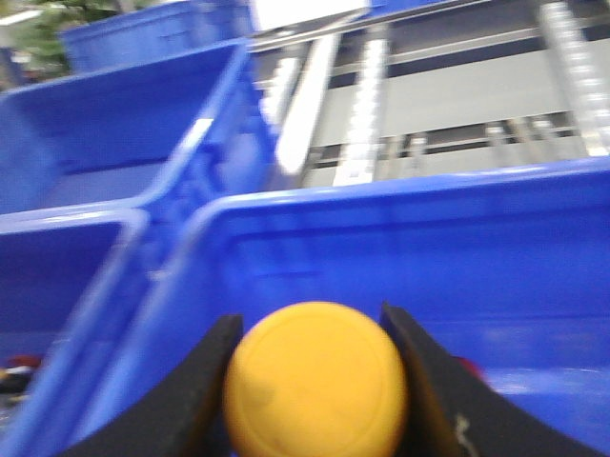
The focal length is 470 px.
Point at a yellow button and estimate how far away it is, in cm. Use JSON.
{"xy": [316, 381], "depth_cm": 9.5}
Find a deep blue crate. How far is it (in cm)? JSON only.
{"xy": [74, 281], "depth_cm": 46.4}
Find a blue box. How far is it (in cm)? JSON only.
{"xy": [164, 137], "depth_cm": 74.8}
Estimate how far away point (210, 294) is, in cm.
35.4
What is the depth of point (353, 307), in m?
0.423
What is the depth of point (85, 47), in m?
1.487
